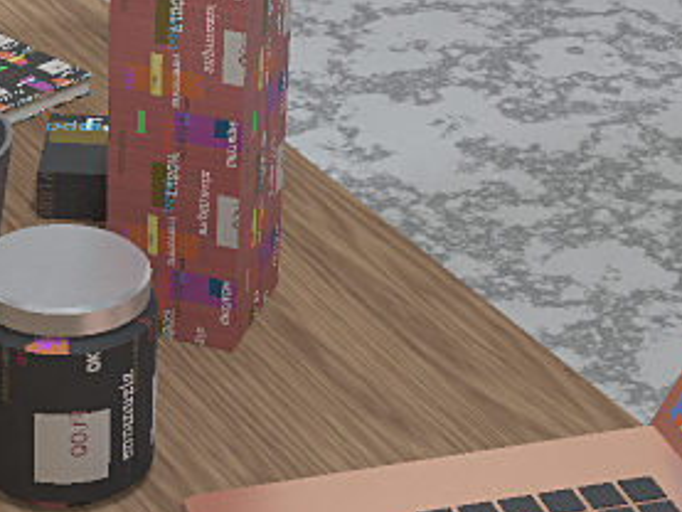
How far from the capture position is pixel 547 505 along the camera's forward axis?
1093 mm

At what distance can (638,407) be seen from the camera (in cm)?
238.3

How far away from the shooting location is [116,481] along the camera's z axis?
1.088m

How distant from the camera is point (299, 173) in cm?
137.9

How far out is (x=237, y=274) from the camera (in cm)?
119.2

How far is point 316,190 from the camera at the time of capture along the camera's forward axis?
4.470 ft

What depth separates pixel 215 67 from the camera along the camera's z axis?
3.740 ft
